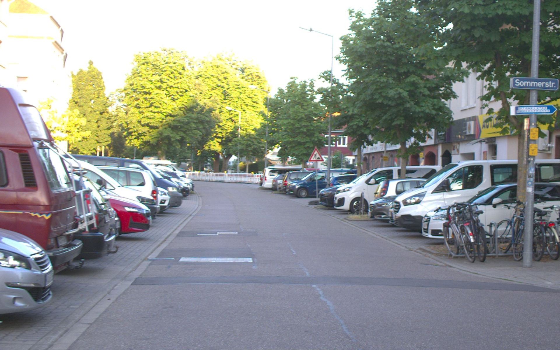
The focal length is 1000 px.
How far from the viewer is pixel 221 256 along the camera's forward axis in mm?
19021

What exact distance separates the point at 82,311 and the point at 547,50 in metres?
9.84

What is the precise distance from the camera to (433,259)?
20.2 metres

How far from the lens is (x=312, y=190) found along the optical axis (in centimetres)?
6292

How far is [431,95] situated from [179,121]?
106 feet

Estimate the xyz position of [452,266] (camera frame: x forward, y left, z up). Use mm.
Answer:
(18428, -3218, -1742)

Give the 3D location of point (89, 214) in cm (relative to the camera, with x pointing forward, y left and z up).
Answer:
(1190, 225, -51)

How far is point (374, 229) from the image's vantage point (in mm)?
30259

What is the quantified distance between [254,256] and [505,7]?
7.60 meters

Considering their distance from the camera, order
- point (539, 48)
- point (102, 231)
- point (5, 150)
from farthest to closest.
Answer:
1. point (539, 48)
2. point (102, 231)
3. point (5, 150)

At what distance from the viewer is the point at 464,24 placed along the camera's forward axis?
21.3 meters

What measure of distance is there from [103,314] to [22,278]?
2.16m

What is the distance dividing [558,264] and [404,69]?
1728 centimetres

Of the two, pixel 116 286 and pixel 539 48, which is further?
pixel 539 48

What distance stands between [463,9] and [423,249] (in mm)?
5939

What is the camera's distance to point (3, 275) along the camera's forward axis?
26.5 ft

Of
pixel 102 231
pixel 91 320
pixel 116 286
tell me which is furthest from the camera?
pixel 116 286

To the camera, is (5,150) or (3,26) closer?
(5,150)

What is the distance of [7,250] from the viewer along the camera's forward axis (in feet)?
30.3

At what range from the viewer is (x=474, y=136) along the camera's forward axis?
45.5 metres

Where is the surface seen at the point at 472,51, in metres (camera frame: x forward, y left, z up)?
(22.33, -4.33, 2.66)

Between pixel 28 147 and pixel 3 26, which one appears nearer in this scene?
pixel 28 147

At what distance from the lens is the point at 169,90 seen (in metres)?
68.4
